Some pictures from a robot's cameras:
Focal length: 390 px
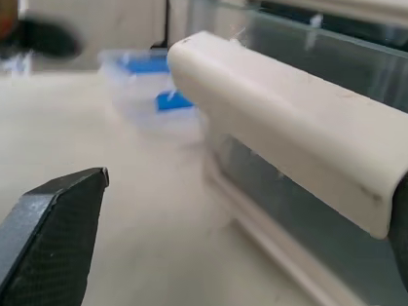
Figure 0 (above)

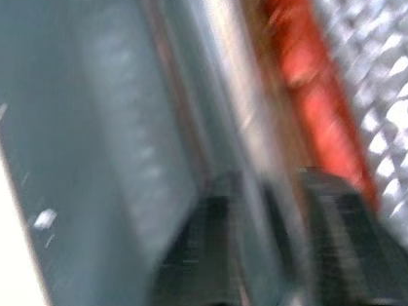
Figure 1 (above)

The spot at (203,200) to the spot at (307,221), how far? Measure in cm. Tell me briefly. Straight line: 2.2 cm.
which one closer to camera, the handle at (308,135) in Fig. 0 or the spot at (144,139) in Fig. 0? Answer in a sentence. The handle at (308,135) in Fig. 0 is closest.
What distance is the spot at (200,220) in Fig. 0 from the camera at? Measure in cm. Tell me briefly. Looks like 31.4 cm.
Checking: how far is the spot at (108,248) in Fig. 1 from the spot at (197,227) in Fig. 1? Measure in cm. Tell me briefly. Best guess: 7.6 cm.
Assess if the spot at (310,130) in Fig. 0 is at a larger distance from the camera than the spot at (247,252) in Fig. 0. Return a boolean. False
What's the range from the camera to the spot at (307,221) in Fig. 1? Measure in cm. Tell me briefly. About 7.7 cm.
